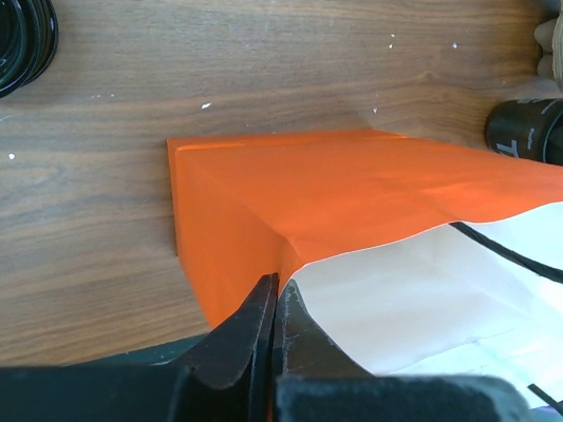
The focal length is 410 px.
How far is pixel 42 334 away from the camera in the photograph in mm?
365

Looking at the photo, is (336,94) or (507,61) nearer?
(336,94)

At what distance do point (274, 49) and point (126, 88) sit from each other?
129 mm

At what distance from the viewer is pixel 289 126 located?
39.1cm

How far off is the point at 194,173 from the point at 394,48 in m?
0.264

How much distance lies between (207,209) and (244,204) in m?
0.065

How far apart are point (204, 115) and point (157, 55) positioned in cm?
5.9

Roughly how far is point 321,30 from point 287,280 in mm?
309

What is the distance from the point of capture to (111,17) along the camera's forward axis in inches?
12.21

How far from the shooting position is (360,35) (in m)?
0.389

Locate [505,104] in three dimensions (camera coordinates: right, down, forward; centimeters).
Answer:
(25.6, -12.2, 45.7)

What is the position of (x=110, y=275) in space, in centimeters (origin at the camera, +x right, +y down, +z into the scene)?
(-15.2, 5.8, 37.2)

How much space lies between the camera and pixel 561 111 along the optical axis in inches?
15.21

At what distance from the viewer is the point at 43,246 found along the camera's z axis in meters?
0.343

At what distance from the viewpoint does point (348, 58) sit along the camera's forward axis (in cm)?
39.2

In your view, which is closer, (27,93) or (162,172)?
(27,93)

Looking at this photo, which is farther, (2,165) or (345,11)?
(345,11)

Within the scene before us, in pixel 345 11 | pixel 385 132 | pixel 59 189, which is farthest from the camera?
pixel 385 132

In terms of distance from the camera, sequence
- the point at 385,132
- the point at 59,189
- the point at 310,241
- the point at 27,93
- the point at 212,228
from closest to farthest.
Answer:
the point at 310,241, the point at 212,228, the point at 27,93, the point at 59,189, the point at 385,132

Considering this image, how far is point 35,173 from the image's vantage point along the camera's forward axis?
324 mm

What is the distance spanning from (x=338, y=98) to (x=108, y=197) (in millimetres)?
229

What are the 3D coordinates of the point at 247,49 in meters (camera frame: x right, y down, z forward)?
(-0.029, -0.139, 0.354)

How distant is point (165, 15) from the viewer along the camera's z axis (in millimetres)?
323
